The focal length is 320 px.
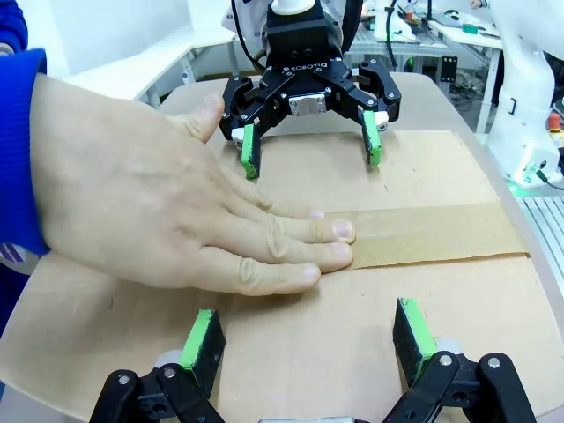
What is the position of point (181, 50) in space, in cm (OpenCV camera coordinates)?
(-35.4, -58.7, 99.5)

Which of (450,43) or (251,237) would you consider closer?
(251,237)

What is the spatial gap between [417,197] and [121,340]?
0.675 feet

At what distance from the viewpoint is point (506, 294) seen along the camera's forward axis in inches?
5.44

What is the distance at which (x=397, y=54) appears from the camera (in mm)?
1328

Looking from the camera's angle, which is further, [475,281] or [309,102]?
[309,102]

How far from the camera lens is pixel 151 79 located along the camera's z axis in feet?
2.604

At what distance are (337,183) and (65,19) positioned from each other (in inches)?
67.73

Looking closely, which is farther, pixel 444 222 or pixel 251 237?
pixel 444 222

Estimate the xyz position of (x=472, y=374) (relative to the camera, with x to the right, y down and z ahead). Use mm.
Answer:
(63, 52, 83)

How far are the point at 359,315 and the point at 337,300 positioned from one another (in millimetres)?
14

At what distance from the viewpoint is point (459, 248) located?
16.6 centimetres

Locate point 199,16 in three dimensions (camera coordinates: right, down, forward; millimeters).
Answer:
(-492, -1195, 1614)

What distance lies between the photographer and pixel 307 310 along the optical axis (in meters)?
0.154

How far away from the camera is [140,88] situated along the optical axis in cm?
75.4

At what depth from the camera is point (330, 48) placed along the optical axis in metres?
0.251

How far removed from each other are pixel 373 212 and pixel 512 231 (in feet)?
0.315

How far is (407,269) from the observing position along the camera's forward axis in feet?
0.536

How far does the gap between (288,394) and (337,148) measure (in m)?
0.198

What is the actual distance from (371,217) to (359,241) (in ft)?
0.076

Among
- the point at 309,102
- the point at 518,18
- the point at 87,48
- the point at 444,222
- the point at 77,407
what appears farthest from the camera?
the point at 87,48

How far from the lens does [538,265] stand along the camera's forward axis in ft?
0.862

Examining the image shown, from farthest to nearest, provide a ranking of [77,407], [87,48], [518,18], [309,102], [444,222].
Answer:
[87,48], [518,18], [309,102], [444,222], [77,407]
